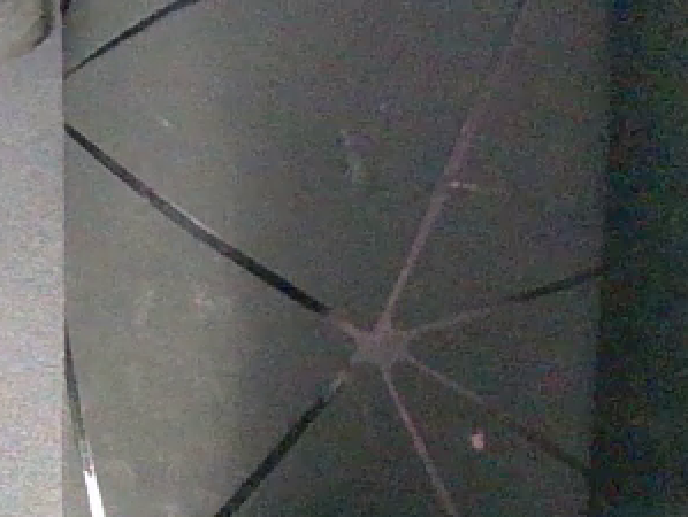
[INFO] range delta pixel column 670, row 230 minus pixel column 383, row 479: 0.031 m
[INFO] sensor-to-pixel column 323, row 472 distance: 0.076 m
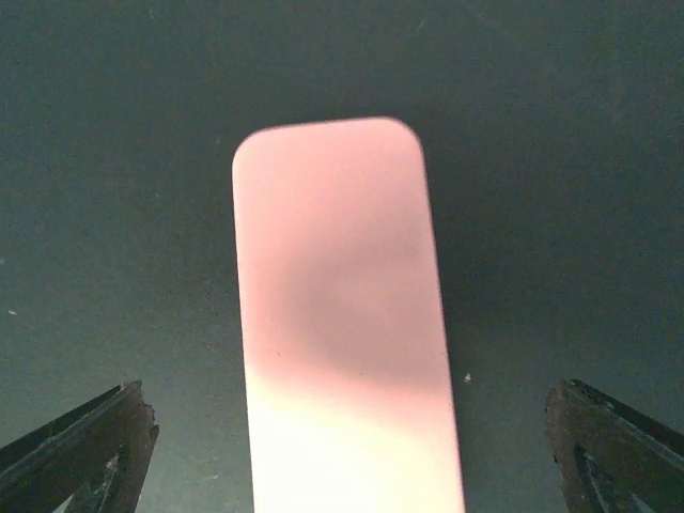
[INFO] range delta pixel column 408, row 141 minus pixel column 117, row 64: -0.038 m
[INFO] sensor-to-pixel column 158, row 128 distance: 0.184 m
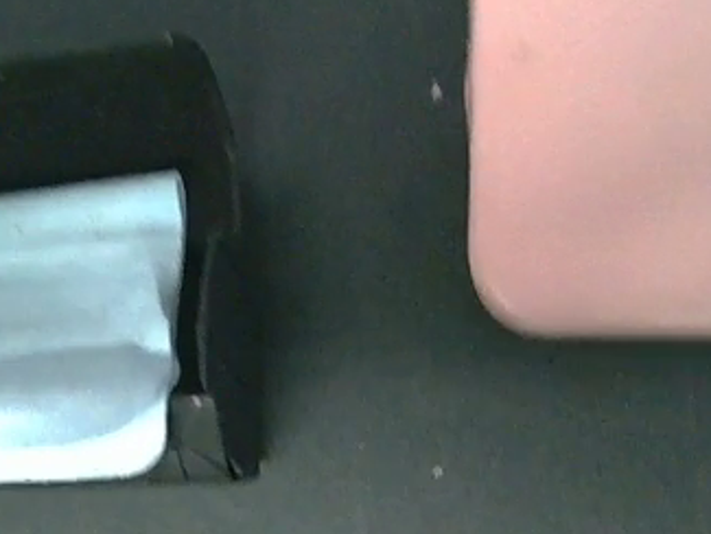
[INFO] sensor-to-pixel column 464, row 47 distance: 0.196 m
